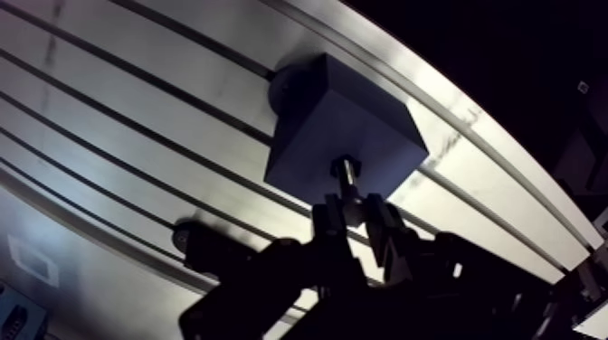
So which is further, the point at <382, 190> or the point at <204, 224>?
point at <204, 224>
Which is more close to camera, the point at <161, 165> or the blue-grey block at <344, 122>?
blue-grey block at <344, 122>
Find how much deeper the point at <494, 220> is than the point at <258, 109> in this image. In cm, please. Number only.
5.5
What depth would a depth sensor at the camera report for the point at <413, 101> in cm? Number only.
25.1
